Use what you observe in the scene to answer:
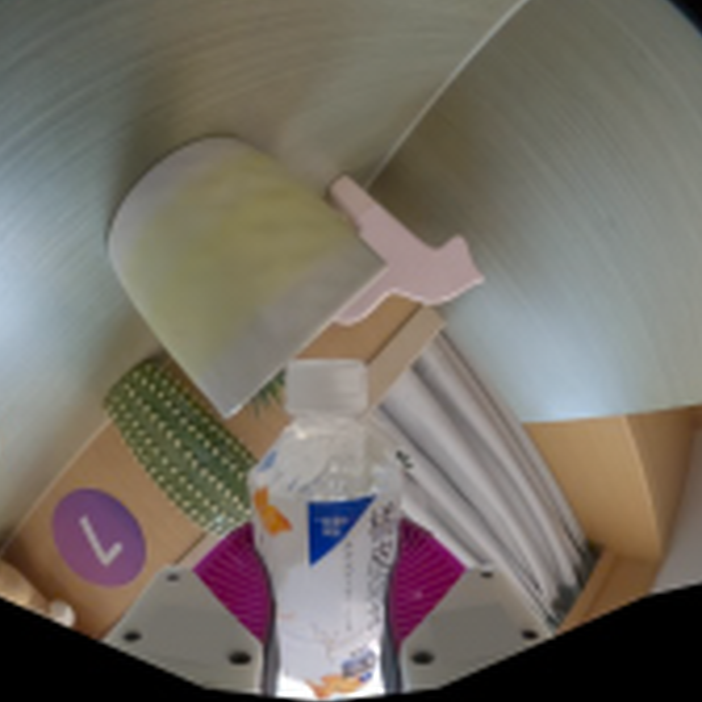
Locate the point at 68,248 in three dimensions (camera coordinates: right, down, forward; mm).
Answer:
(-98, -38, 96)

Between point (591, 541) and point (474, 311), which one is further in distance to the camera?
point (591, 541)

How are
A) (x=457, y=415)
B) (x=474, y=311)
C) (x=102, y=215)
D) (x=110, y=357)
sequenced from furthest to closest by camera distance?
(x=457, y=415) > (x=474, y=311) > (x=110, y=357) > (x=102, y=215)

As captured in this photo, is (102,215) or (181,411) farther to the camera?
(181,411)

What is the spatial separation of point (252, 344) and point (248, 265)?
2.5 cm

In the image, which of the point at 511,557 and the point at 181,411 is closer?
the point at 181,411

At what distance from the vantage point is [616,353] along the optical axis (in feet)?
1.03

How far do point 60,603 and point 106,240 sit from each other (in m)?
0.35

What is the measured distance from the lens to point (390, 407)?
71.7cm

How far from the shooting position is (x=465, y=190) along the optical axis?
32.4cm

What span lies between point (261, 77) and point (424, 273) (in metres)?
0.23

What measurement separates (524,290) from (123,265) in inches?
14.50

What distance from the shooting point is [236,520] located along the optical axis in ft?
0.89

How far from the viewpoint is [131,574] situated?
0.936 ft

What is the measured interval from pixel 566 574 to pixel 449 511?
75.5 cm

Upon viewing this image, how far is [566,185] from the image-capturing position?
24.5 centimetres

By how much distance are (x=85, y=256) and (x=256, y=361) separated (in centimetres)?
8.2

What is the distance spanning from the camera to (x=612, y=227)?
0.774 feet

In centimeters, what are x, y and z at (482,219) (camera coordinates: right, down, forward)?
(13.5, -13.4, 33.7)

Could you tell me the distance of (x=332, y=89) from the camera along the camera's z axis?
0.487 ft

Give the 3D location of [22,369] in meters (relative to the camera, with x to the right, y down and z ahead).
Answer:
(-0.146, 0.006, 0.113)

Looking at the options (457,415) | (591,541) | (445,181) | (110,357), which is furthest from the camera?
(591,541)

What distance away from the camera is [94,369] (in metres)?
0.20
